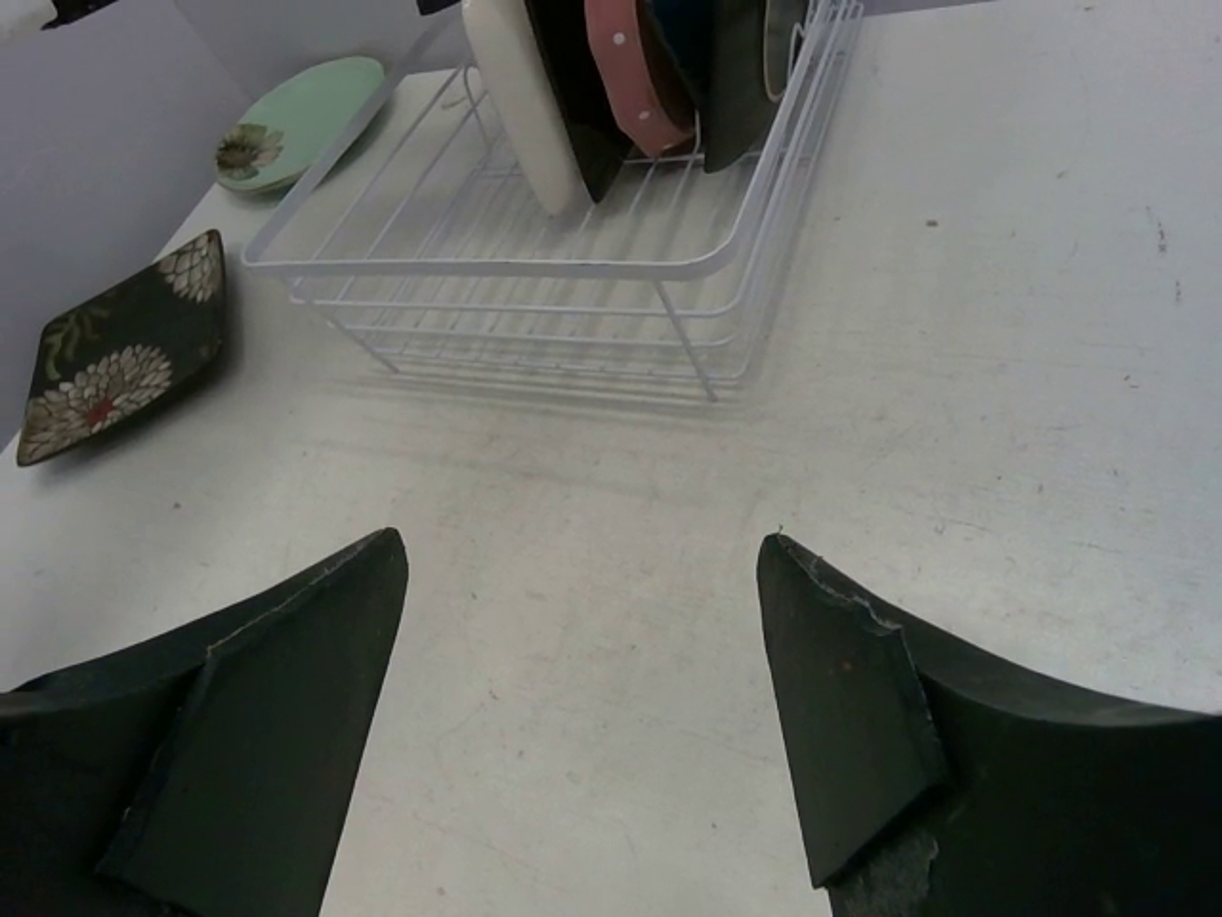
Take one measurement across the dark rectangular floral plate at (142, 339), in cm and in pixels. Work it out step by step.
Real span ≈ 19.3 cm
Edges: (27, 407), (226, 292)
Span in the image = √((226 - 27)² + (407 - 292)²) = 230 px
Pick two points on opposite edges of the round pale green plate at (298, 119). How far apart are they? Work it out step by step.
Real span ≈ 19.0 cm
Edges: (229, 187), (359, 58)
Span in the image = √((359 - 229)² + (187 - 58)²) = 183 px
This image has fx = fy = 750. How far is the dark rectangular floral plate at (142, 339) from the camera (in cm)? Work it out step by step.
Distance from the camera = focal length × real span / span in the image = 750 × 19.3 / 230 = 62.9 cm
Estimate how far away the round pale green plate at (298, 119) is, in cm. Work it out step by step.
Distance from the camera = focal length × real span / span in the image = 750 × 19.0 / 183 = 77.9 cm
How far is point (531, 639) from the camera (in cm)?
38.0
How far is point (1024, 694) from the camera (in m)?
0.074
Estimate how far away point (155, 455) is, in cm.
56.7
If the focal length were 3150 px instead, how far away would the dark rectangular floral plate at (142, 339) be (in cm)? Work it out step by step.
Distance from the camera = focal length × real span / span in the image = 3150 × 19.3 / 230 = 264.3 cm
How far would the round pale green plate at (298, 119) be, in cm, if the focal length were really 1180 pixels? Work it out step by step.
Distance from the camera = focal length × real span / span in the image = 1180 × 19.0 / 183 = 122.5 cm
